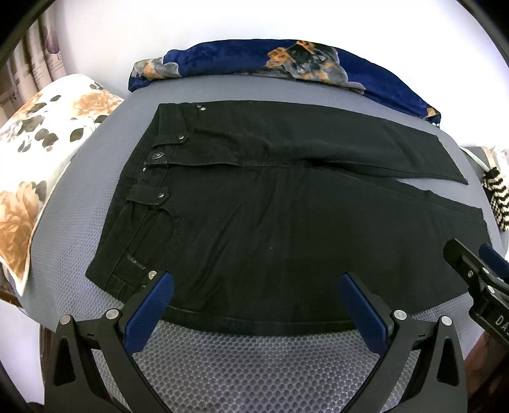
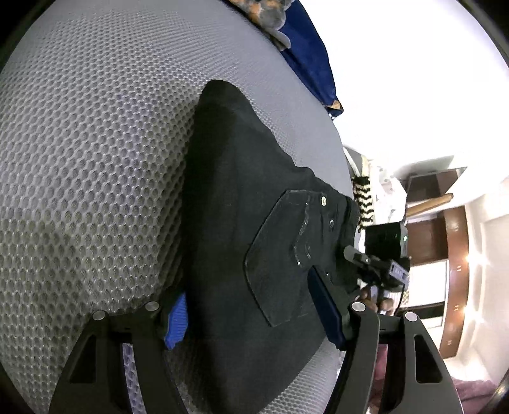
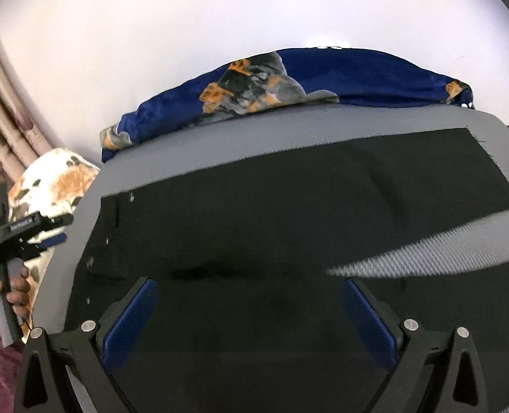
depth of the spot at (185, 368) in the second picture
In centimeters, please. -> approx. 8.7 cm
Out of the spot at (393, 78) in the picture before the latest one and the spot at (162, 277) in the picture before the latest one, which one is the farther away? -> the spot at (393, 78) in the picture before the latest one
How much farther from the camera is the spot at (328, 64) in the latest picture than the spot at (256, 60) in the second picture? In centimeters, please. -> 10.1 cm
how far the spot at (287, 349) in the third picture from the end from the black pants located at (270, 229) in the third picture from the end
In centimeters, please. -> approx. 12.9 cm
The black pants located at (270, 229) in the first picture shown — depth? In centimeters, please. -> approx. 21.3 cm
